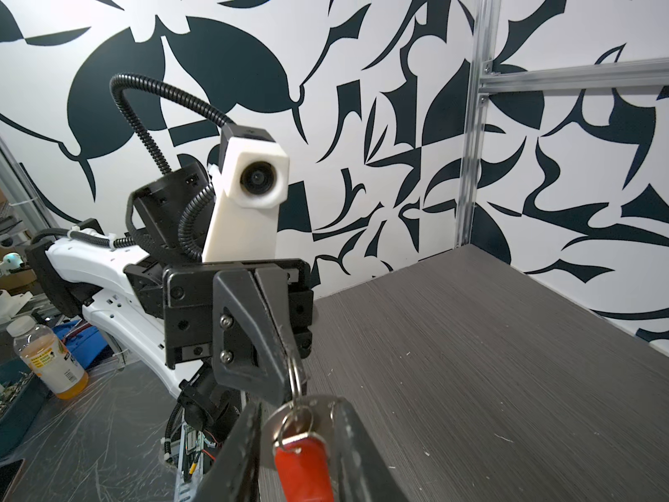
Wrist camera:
From the hand camera, give the red oblong plastic-tagged key seen at [302, 466]'s vertical offset from the gripper centerline. [centimetres]
down by 1.6 cm
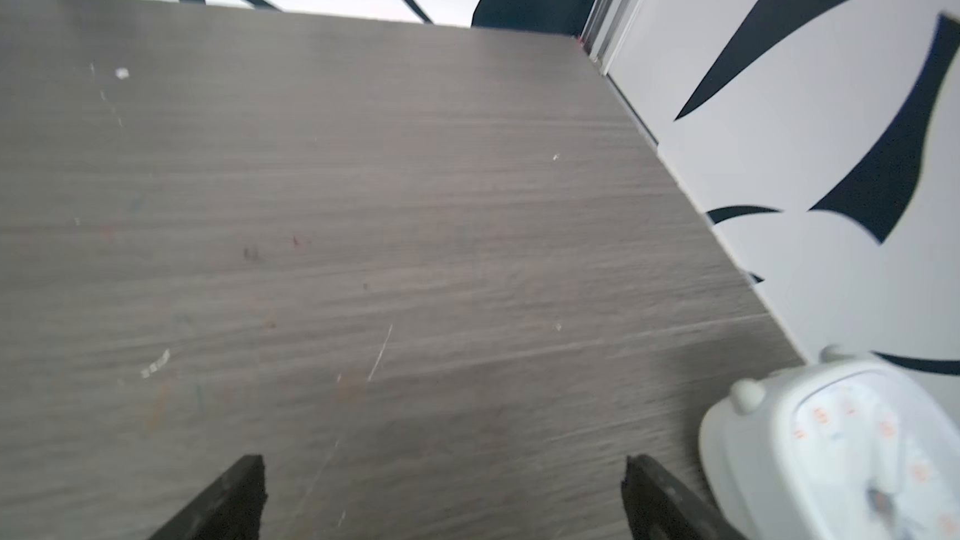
From the hand camera, give the clock seen at [846, 474]'s vertical offset from the gripper centerline.
[A] down by 4.1 cm
[B] up by 4.1 cm
A
